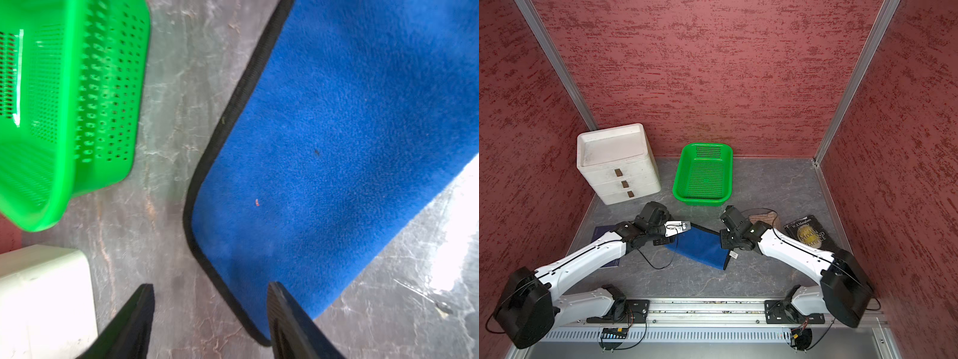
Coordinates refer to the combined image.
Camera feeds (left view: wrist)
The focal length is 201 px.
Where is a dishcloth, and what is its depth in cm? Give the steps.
Location: (345, 139)
Edge pixels: (254, 50), (419, 211)
Size in pixels = √((419 − 254)² + (211 − 50)²) = 231 px
Physical size ≈ 15.5 cm
Depth = focal length × physical size ÷ size in pixels = 201 × 15.5 ÷ 231 = 13.5 cm
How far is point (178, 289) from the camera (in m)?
0.221
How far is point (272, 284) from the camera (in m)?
0.091
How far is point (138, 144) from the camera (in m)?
0.239
